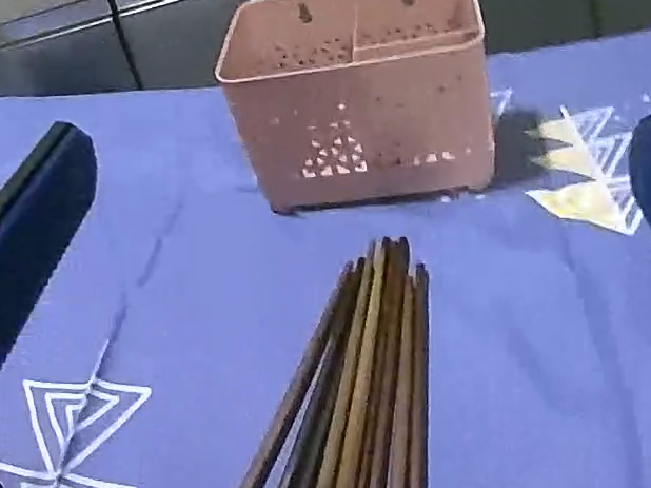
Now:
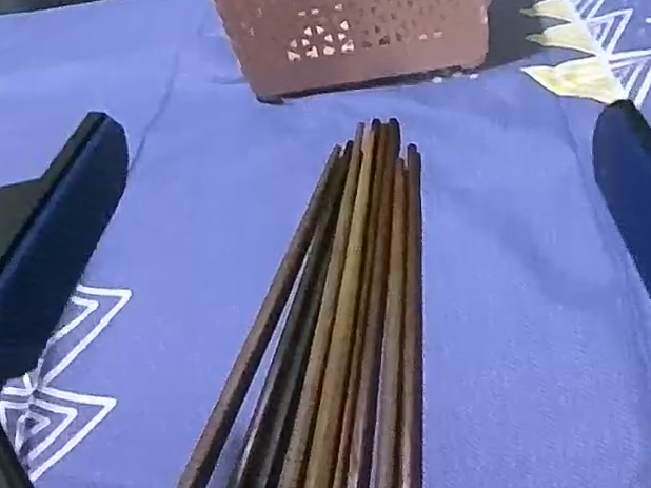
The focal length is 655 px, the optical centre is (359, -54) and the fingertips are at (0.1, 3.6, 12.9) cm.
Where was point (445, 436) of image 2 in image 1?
out of view
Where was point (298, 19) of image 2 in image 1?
[314, 139]
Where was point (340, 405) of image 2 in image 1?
out of view
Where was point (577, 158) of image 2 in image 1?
[576, 278]
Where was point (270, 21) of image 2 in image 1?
[286, 138]
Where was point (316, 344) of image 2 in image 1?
[330, 444]
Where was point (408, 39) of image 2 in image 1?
[418, 161]
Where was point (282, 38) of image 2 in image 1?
[298, 156]
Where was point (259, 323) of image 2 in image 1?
[276, 424]
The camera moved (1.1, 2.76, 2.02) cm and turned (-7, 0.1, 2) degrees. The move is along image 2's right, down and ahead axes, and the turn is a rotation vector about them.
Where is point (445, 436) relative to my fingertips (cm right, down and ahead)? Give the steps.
In image 1: out of view, so can't triangulate
Depth by eye ≈ 17.5 cm
Right of the camera ≈ 2.9 cm
Down from the camera ≈ 16.7 cm
Offset = (right, down, depth) − fingertips = (2.9, 16.7, 17.5) − (0.1, 3.6, 12.9) = (2.8, 13.1, 4.6) cm
If I closed now, would that point be between the fingertips? no
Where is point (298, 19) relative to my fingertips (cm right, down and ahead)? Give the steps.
In image 1: (314, 139)
Lens distortion: too large to triangulate
Depth by eye ≈ 38.1 cm
Right of the camera = (x − centre x) × depth ÷ focal length = (298 − 359) × 38.1 ÷ 655 = -3.5 cm
Down from the camera = (y − centre y) × depth ÷ focal length = (19 − (-54)) × 38.1 ÷ 655 = 4.2 cm
Offset = (right, down, depth) − fingertips = (-3.5, 4.2, 38.1) − (0.1, 3.6, 12.9) = (-3.6, 0.6, 25.2) cm
If I closed now, would that point be between the fingertips? no
